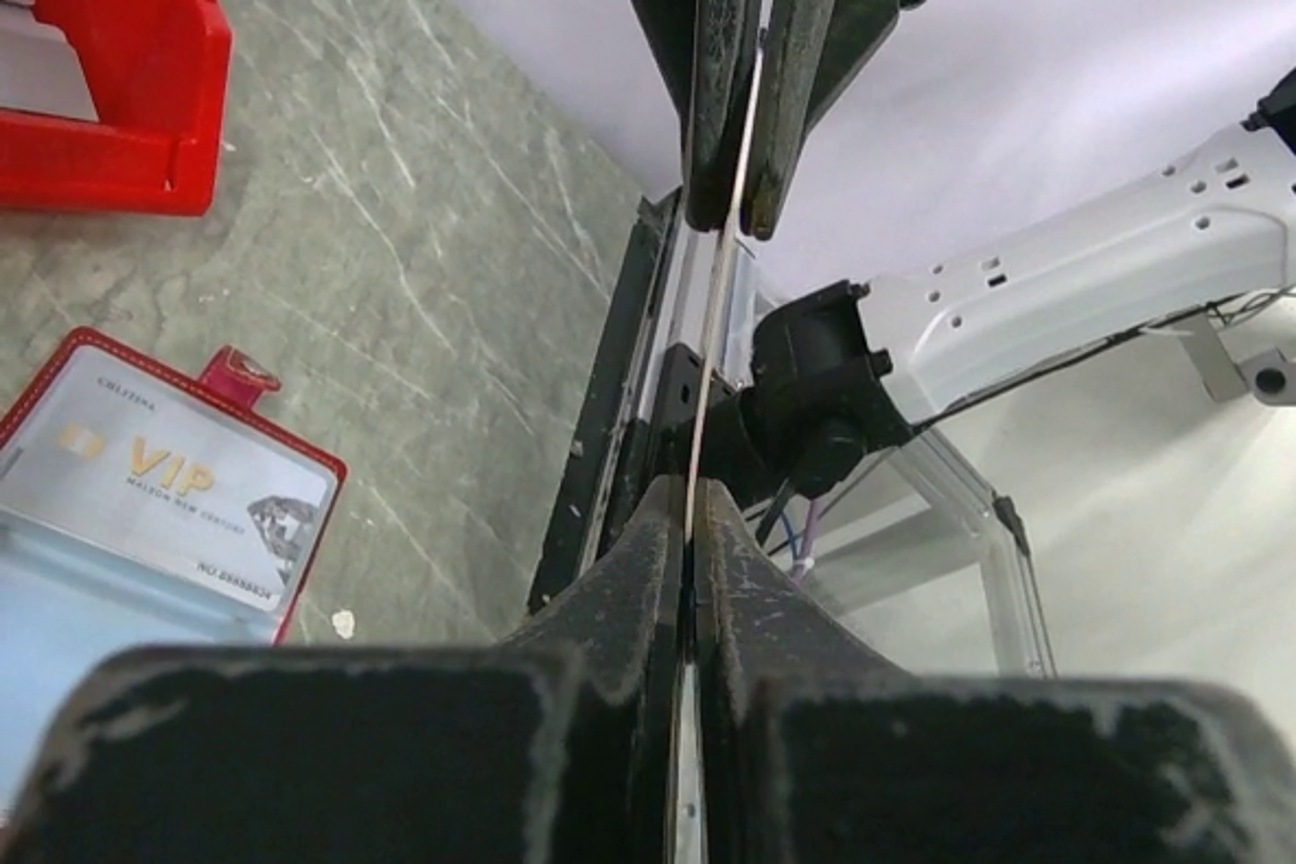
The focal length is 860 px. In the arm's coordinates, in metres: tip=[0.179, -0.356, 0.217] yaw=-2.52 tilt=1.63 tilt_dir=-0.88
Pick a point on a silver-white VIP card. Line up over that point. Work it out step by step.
Silver-white VIP card: at (119, 458)
Where the gripper would land: (205, 790)
Offset right in the picture ≈ -0.068 m
Offset up in the picture ≈ 0.076 m
Picture right, in the arm's axes = (cos(yaw), sin(yaw)) = (cos(-2.52), sin(-2.52)) = (-0.813, -0.582)
Picture up, in the arm's axes = (-sin(yaw), cos(yaw)) = (0.582, -0.813)
Move = offset right × picture right + offset up × picture up = -0.068 × (-0.813, -0.582) + 0.076 × (0.582, -0.813) = (0.100, -0.022) m
New position = tip + move = (0.179, -0.356) + (0.100, -0.022) = (0.279, -0.378) m
Length of the move = √(0.100² + (-0.022)²) = 0.102 m
Lined up before moving (within 0.02 m)? 0.102 ≥ 0.02, so no
